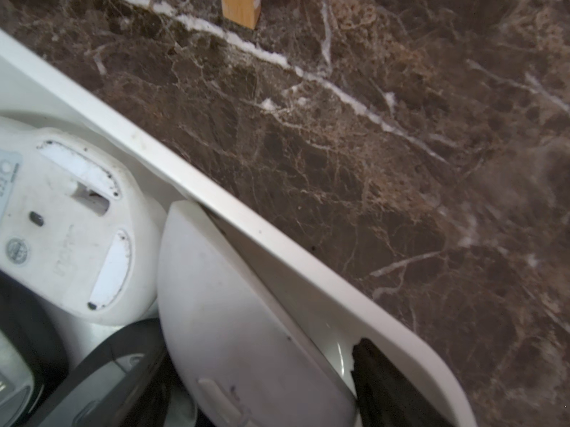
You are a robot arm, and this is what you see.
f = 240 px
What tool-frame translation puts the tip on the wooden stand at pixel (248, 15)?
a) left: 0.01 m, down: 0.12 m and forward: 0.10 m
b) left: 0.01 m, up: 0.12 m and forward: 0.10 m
b
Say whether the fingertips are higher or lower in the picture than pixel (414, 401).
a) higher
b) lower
a
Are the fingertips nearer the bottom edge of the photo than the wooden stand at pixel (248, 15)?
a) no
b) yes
b
